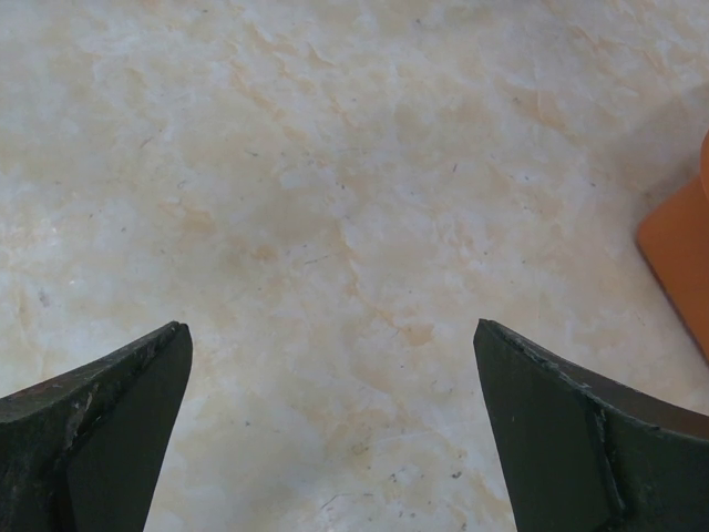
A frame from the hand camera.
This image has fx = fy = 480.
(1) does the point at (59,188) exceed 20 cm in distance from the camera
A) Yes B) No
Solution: A
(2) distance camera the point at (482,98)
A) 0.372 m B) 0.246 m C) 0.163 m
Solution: A
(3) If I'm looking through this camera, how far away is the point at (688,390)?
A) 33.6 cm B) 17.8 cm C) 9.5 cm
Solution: A
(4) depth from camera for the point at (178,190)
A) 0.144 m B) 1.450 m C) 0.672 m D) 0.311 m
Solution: D
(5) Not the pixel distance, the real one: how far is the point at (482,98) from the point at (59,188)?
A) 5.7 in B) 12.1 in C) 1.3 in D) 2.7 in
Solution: B
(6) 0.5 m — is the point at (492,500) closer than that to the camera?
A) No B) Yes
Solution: B
